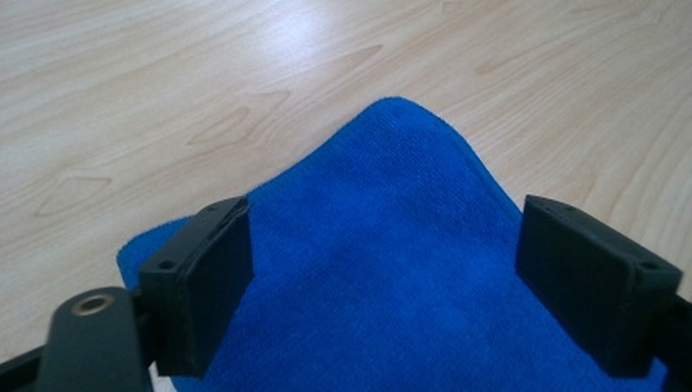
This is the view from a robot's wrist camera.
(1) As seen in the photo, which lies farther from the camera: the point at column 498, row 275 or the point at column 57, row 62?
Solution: The point at column 57, row 62 is farther.
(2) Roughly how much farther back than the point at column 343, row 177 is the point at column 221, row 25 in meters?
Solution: The gap is 0.062 meters.
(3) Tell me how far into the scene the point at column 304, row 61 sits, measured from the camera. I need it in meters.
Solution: It's about 0.213 meters away.
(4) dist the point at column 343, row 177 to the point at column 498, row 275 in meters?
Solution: Estimated: 0.079 meters.
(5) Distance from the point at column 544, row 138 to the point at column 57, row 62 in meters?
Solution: About 0.276 meters.
